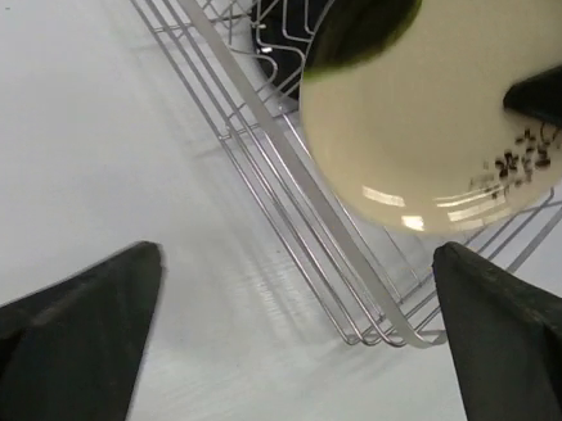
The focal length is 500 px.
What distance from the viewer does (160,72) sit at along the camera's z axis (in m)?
0.427

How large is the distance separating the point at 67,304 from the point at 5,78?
1.073 ft

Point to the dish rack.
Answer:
[275,172]

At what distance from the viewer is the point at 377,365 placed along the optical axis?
16.49 inches

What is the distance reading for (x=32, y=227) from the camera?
13.24 inches

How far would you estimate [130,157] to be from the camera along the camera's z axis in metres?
0.386

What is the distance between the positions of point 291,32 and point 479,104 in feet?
0.826

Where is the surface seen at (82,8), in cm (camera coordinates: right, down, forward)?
(-16.2, -16.6, 41.6)

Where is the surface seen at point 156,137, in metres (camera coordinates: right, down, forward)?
(-0.098, -0.058, 0.403)

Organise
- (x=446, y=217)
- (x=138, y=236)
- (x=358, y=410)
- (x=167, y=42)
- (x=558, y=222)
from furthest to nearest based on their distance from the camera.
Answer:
(x=558, y=222), (x=167, y=42), (x=358, y=410), (x=138, y=236), (x=446, y=217)

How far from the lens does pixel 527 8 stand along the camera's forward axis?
0.711ft

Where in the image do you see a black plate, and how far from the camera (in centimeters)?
[286, 5], 44.2 centimeters

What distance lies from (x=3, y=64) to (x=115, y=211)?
0.434 feet

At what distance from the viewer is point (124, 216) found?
1.203ft

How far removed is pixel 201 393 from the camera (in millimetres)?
345

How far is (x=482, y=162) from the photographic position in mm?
249

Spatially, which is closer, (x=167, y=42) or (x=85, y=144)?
(x=85, y=144)

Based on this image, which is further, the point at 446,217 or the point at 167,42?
the point at 167,42

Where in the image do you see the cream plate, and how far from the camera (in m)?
[455, 69], 0.233 m

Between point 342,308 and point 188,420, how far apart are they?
0.148 metres
